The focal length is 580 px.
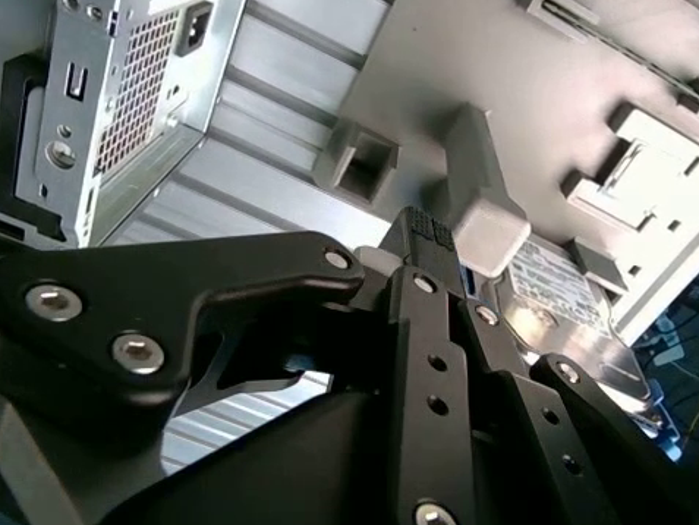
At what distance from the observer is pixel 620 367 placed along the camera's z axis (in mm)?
276

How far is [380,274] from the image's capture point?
13.3 centimetres

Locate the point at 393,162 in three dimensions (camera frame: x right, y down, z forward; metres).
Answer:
(0.025, -0.057, 0.332)

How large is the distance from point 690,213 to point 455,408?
351mm

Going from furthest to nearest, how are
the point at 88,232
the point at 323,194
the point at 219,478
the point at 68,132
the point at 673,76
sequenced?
the point at 323,194
the point at 673,76
the point at 88,232
the point at 68,132
the point at 219,478

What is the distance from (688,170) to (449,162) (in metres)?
0.15

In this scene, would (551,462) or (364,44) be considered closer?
(551,462)

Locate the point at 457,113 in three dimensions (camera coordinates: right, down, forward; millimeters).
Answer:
(64, -88, 343)

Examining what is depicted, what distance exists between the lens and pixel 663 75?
316 mm

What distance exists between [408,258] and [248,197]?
263 millimetres

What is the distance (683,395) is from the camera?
1461 millimetres

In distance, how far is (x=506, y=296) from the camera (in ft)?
0.92

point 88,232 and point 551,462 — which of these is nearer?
point 551,462

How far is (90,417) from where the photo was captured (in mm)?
69

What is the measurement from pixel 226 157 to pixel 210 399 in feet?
0.98

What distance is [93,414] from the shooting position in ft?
0.23

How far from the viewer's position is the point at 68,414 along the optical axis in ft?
0.23

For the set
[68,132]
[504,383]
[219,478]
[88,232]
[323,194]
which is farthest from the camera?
[323,194]

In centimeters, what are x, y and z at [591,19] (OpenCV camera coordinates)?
(12.3, -12.3, 29.1)

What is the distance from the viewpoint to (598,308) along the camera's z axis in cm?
32.0

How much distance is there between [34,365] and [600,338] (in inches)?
11.02

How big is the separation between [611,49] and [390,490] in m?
0.32
